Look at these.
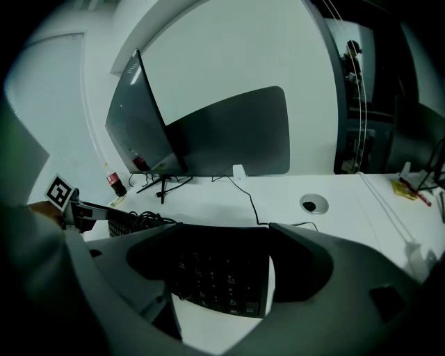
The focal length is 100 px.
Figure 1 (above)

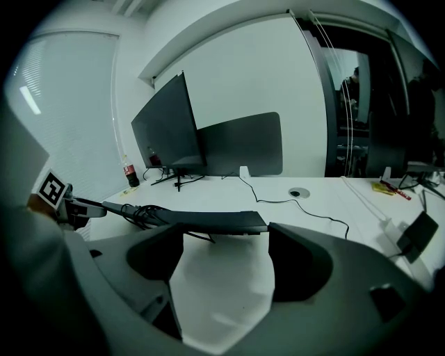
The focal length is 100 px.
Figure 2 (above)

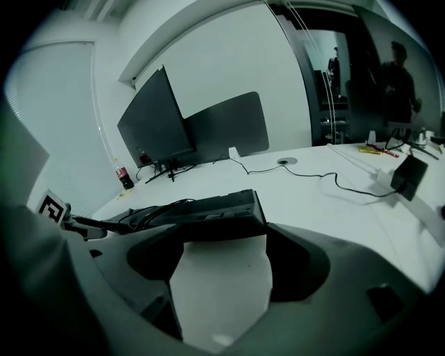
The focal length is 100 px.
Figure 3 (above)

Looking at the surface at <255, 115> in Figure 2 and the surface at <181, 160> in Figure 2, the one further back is the surface at <181, 160> in Figure 2.
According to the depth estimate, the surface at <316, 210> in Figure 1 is 177 mm from the camera.
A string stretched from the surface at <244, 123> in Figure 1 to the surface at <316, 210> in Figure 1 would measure 271 mm.
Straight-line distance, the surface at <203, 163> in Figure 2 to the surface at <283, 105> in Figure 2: 495 mm.
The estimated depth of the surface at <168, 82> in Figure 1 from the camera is 294 mm.
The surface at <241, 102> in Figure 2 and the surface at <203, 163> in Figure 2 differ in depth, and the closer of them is the surface at <203, 163> in Figure 2.
